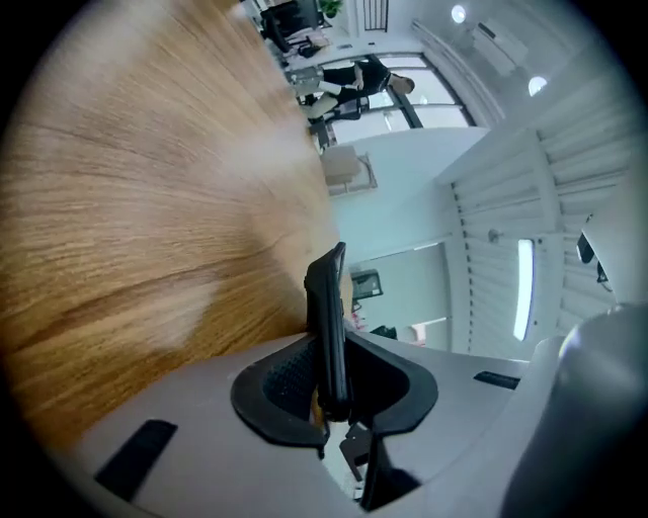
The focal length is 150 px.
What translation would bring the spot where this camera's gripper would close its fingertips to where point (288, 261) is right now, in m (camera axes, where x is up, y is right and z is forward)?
(0.048, -0.057, 0.075)

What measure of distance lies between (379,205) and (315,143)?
223.3cm

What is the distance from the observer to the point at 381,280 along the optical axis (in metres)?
2.951

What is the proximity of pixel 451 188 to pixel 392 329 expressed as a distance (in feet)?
9.434

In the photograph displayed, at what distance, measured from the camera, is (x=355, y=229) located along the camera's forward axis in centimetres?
279.5

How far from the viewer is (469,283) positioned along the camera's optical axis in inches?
97.78

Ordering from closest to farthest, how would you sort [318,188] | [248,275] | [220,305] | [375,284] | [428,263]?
[220,305] < [248,275] < [318,188] < [375,284] < [428,263]

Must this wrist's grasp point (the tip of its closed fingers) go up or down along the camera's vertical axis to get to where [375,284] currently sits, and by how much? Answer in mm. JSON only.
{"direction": "down", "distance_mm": 390}

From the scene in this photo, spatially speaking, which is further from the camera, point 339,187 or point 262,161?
point 339,187

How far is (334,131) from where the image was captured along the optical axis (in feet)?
9.643

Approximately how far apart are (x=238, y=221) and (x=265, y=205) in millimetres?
55

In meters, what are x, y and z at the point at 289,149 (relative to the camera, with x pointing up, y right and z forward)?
(0.236, -0.085, 0.289)

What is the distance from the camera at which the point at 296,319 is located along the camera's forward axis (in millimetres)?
167

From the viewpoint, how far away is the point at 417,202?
8.430 ft

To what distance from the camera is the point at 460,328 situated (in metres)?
2.634

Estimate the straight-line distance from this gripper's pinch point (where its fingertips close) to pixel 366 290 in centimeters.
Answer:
243.6

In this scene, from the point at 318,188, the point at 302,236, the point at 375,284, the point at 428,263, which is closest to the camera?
the point at 302,236

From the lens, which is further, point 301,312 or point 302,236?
point 302,236

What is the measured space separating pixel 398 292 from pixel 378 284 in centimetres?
89.6

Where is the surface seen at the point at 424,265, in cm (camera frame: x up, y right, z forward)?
(-16.7, 192.9, 276.8)

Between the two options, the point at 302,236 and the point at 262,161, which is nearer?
the point at 262,161

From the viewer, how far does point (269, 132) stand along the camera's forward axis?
0.204 m

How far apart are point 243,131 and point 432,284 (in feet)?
11.679

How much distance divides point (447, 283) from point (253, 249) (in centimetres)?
369.9

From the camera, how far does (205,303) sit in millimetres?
70

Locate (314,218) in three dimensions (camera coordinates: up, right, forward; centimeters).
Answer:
(9.8, -3.4, 37.3)

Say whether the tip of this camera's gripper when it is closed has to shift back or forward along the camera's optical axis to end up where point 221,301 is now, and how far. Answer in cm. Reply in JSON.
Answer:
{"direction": "back", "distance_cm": 2.9}
